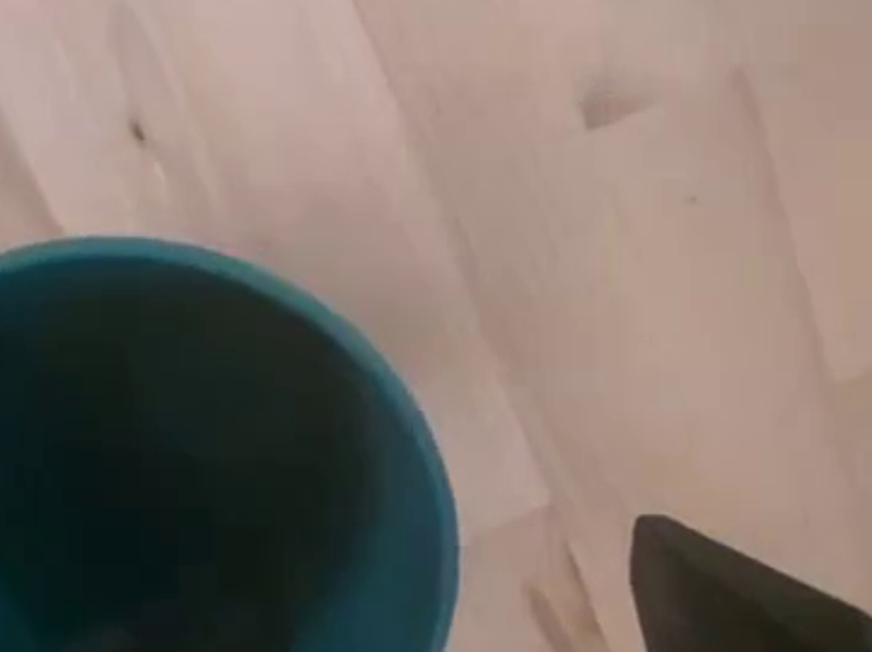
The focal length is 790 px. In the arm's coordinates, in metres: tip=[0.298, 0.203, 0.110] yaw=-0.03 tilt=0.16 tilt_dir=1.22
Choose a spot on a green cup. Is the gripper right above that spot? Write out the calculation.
Green cup: pixel (112, 435)
Going straight down, the gripper lands at: (427, 402)
Error right in the image ≈ -0.072 m
Error up in the image ≈ 0.003 m
Image right, in the arm's axes = (cos(yaw), sin(yaw)) = (cos(-0.03), sin(-0.03)) = (1.000, -0.030)
Image up, in the arm's axes = (-sin(yaw), cos(yaw)) = (0.030, 1.000)
Move = error right · image right + error up · image up = -0.072 · (1.000, -0.030) + 0.003 · (0.030, 1.000) = (-0.072, 0.005) m
Goal = tip + move = (0.298, 0.203) + (-0.072, 0.005) = (0.226, 0.208) m
Length of the move = √((-0.072)² + 0.005²) = 0.072 m
Lined up (within 0.02 m)? 0.072 ≥ 0.02, so no
